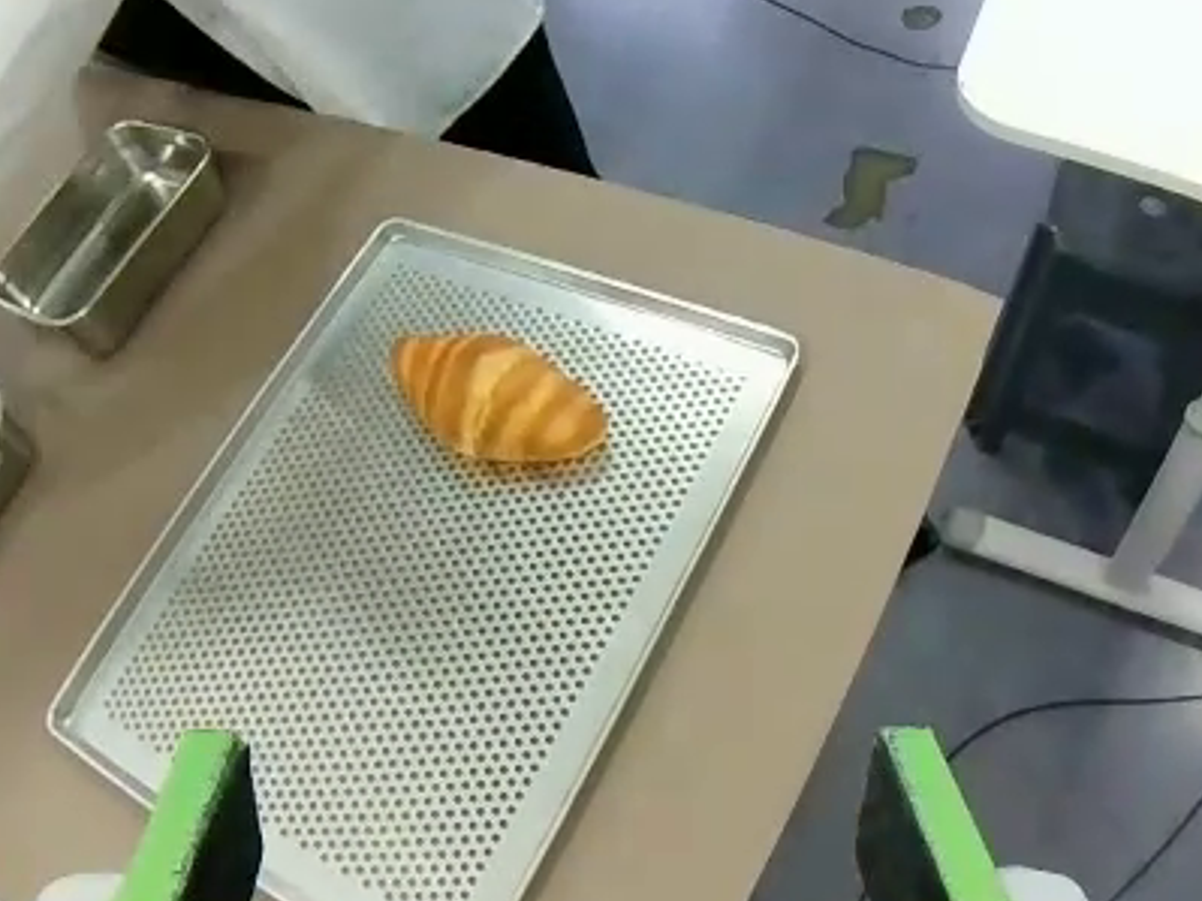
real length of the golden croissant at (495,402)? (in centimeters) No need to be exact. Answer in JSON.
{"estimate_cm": 12}
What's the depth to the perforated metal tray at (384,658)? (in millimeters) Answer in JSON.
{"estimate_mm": 585}
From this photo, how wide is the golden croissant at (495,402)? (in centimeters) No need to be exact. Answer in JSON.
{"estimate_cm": 8}
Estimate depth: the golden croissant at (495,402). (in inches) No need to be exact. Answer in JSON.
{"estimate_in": 24}
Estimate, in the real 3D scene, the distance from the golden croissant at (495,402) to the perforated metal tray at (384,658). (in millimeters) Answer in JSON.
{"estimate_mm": 154}
